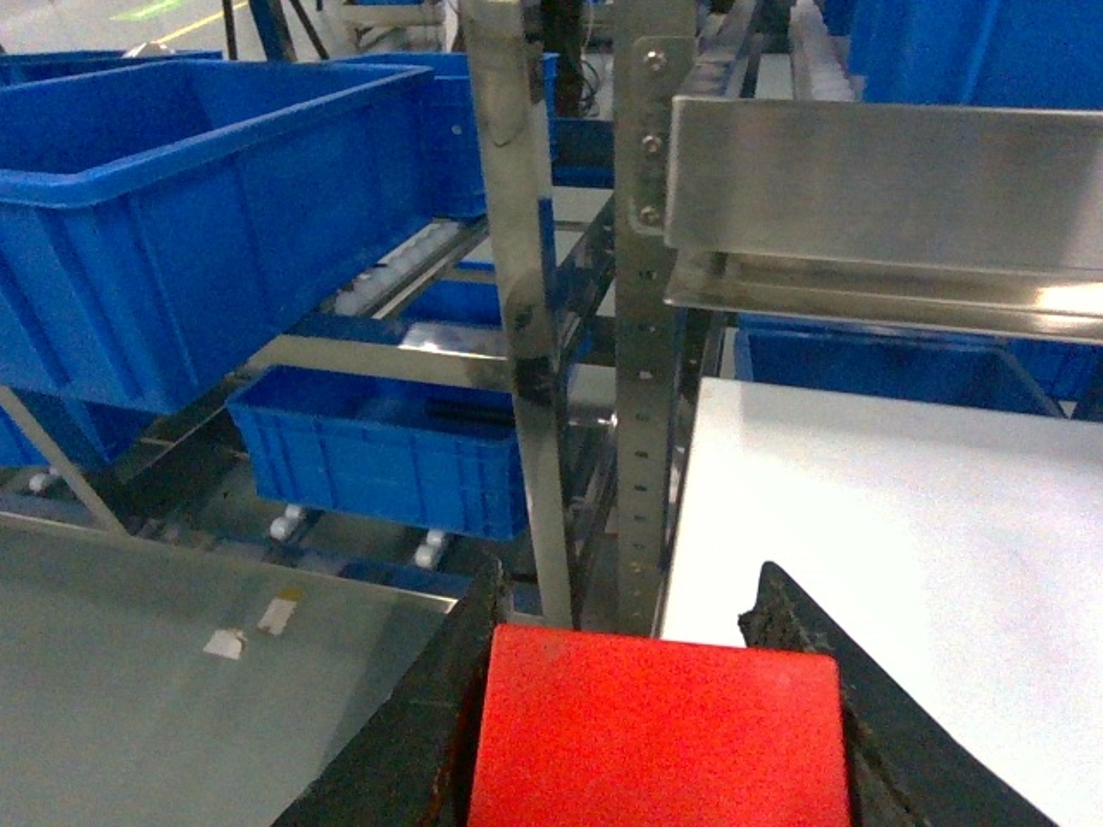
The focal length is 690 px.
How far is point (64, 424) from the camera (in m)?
0.867
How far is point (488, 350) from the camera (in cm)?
60.3
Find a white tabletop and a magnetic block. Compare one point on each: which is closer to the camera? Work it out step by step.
White tabletop: at (879, 519), depth ≈ 37.9 cm
Magnetic block: at (655, 733), depth ≈ 6.4 cm
Compare the depths: 6.4 < 37.9
Answer: magnetic block
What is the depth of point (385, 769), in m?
0.061
